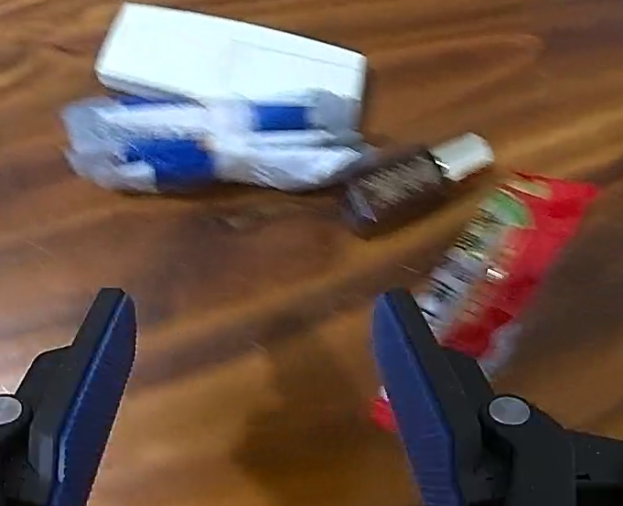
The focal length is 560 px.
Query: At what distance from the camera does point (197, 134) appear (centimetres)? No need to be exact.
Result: 17 cm
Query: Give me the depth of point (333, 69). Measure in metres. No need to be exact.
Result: 0.21 m
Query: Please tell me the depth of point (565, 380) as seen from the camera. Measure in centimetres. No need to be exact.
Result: 20 cm
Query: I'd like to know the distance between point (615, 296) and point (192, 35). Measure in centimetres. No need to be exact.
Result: 21 cm
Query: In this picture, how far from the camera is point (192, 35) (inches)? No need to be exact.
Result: 8 in
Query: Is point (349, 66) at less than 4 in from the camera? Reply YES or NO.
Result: NO
